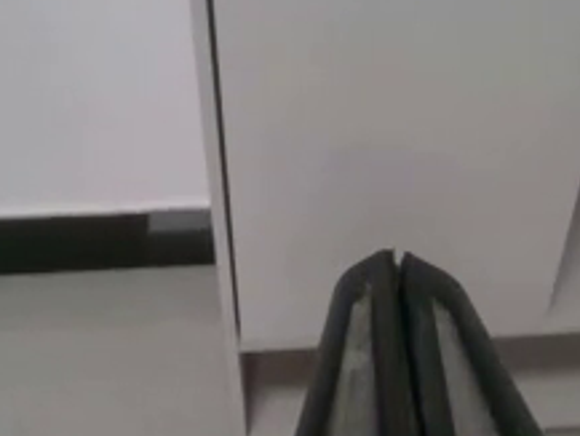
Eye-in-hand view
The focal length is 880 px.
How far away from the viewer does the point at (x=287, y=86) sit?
62.1 cm
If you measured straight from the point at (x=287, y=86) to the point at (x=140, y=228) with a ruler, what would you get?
49.6 cm
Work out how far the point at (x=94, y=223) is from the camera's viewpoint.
106.3 cm
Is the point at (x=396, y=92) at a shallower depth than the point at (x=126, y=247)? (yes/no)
yes
